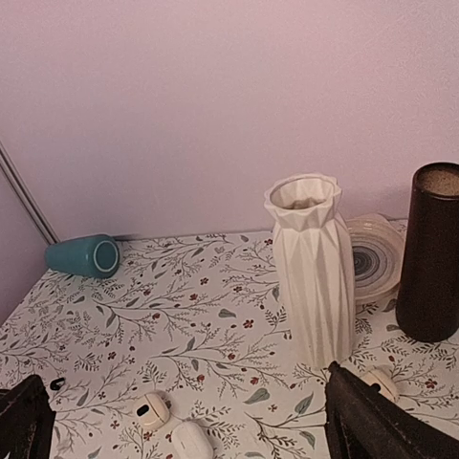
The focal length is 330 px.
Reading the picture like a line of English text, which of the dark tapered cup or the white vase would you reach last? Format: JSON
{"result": "the dark tapered cup"}
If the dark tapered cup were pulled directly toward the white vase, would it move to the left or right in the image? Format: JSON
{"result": "left"}
